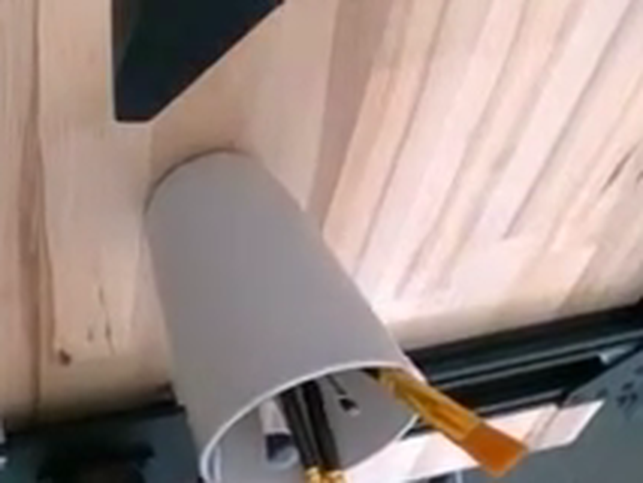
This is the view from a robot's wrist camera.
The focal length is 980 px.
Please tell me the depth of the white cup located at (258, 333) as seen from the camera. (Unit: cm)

Roughly 34.2 cm.

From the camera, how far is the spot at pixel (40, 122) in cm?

Roughly 35.6 cm.

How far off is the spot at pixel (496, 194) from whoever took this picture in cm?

Roughly 51.4 cm.

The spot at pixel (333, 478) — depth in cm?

Roughly 37.0 cm.

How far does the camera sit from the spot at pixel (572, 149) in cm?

Roughly 50.9 cm.

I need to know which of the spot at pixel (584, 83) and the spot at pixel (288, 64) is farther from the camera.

The spot at pixel (584, 83).

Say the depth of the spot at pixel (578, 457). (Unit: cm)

Roughly 334.4 cm.

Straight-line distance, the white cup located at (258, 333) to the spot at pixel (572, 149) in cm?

Roughly 23.1 cm.

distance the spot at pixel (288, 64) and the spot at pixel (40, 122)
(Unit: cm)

Roughly 10.0 cm.

